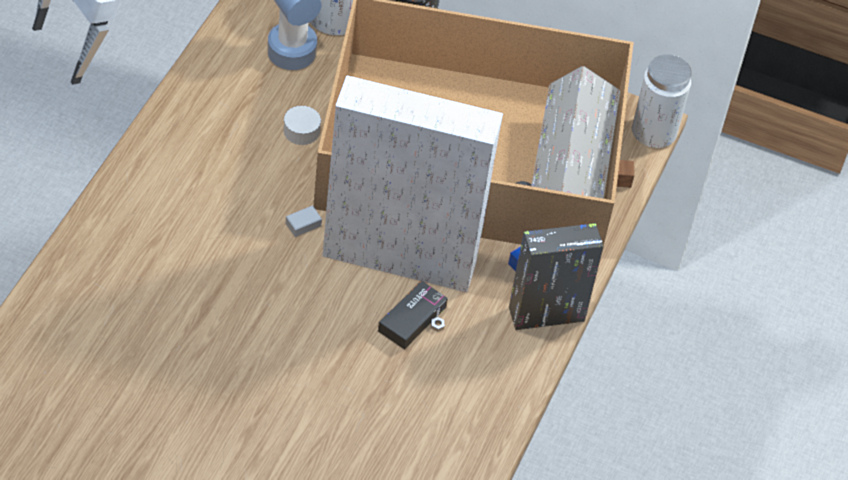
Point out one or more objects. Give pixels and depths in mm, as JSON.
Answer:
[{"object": "cap", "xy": [302, 125], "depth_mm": 3092}, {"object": "box", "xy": [577, 134], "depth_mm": 3018}]

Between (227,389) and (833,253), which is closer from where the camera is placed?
(227,389)

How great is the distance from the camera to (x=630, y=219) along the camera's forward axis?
3.07 metres

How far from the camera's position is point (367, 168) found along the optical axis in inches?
111.07

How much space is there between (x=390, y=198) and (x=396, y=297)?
163 millimetres

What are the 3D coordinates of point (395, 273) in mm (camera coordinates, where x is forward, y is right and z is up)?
(2973, -38, -45)

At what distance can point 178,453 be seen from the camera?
2.77 metres

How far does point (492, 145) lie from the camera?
273.1 cm

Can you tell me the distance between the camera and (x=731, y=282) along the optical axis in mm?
4023

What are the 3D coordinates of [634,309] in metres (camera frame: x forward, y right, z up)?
(3.965, 0.378, -0.125)

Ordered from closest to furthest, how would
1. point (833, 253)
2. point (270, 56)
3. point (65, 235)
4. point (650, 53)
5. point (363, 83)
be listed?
point (363, 83), point (65, 235), point (270, 56), point (650, 53), point (833, 253)

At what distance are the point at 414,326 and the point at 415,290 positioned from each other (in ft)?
0.19

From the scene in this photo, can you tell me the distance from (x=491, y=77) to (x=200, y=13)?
1247 mm

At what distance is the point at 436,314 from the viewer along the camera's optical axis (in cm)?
293.0

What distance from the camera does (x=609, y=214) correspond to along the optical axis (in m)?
2.95

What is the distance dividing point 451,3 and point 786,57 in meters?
0.83

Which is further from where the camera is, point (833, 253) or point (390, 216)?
point (833, 253)

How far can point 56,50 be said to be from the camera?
166.30 inches
